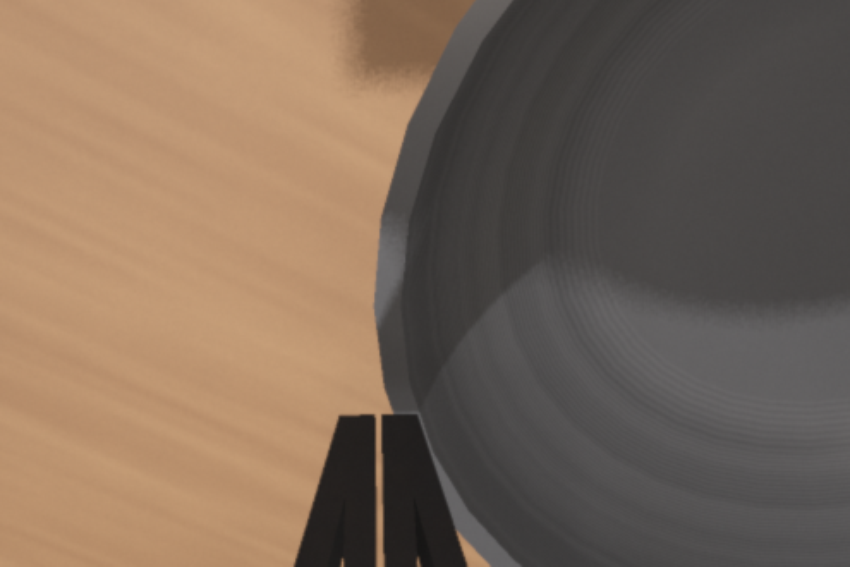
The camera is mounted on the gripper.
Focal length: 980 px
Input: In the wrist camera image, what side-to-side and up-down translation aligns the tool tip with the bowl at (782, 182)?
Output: right 5.3 cm, then up 1.7 cm
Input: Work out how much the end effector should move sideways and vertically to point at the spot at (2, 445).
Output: left 5.7 cm, then down 2.9 cm
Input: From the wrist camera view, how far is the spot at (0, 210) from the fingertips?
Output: 6.1 cm
